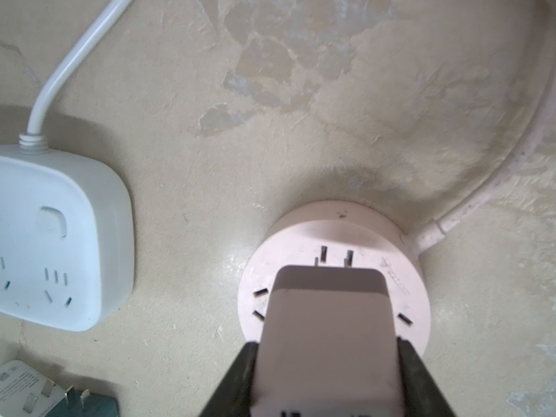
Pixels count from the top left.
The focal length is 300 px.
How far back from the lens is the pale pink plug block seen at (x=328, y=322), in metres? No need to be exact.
0.09

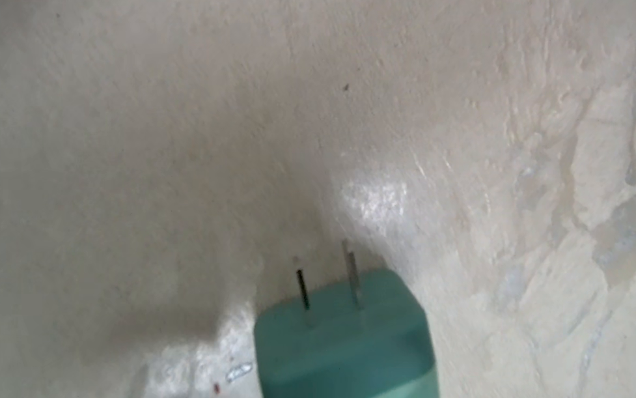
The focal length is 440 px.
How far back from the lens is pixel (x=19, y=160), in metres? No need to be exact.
0.10

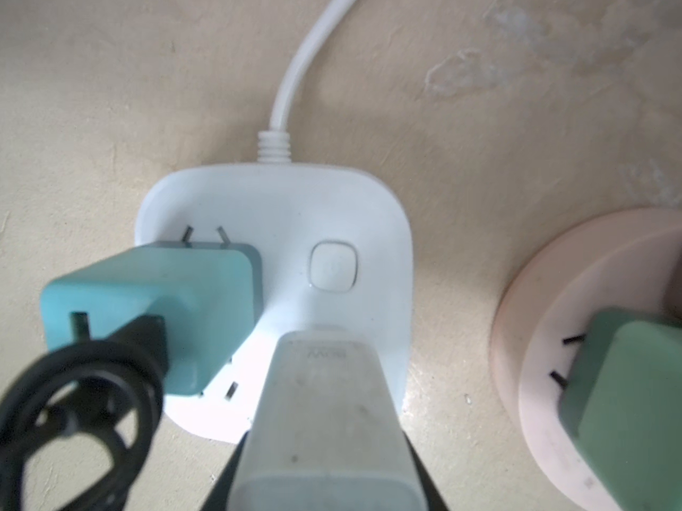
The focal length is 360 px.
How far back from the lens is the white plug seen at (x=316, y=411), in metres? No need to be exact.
0.07

